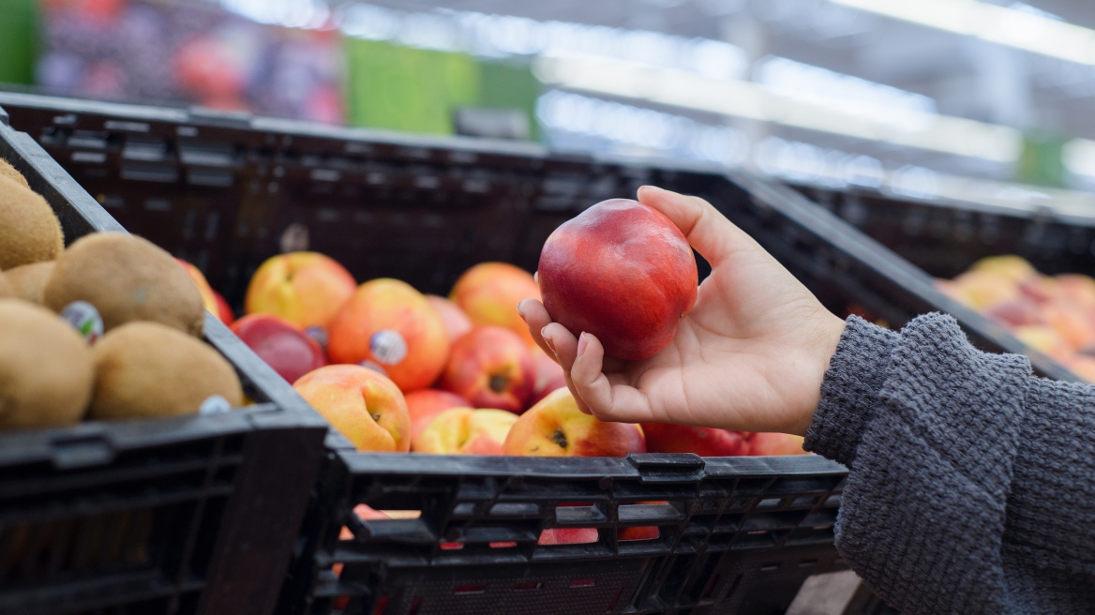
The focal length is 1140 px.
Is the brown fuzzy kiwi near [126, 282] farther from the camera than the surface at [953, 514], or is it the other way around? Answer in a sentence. Of the brown fuzzy kiwi near [126, 282] and the surface at [953, 514], the more distant from the viewpoint is the surface at [953, 514].
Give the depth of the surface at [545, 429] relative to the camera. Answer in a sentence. In camera coordinates, the surface at [545, 429] has a depth of 63.2 cm.
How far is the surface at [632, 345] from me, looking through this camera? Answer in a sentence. The surface at [632, 345] appears at a camera distance of 61.8 cm.
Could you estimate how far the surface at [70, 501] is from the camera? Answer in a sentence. Seen from the camera, the surface at [70, 501] lies at a depth of 40.7 cm.
